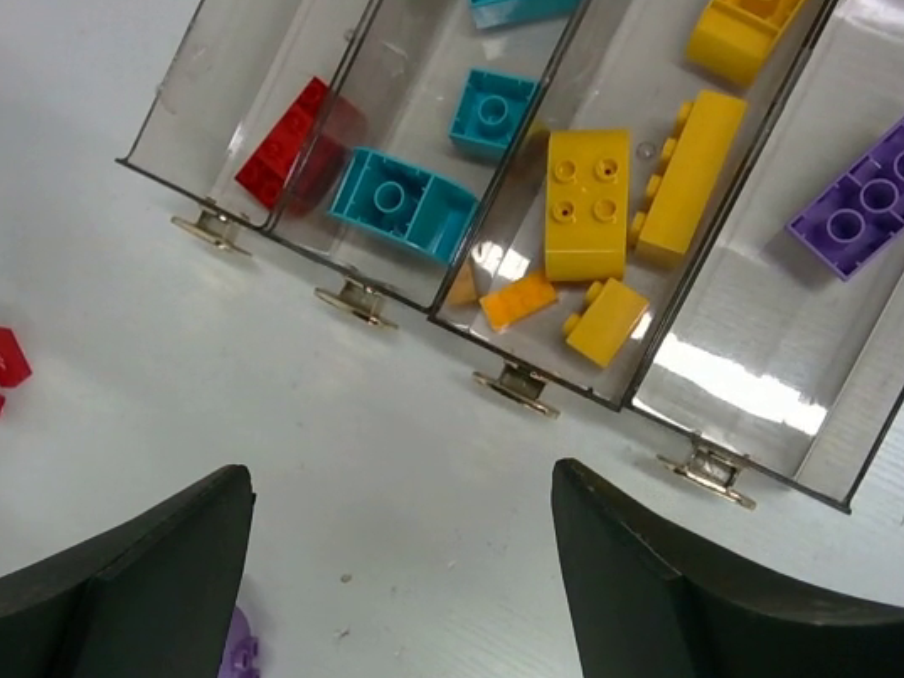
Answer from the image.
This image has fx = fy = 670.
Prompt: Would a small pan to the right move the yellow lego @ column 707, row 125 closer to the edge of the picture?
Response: No.

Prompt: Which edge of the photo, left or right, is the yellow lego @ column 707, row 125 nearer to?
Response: Right.

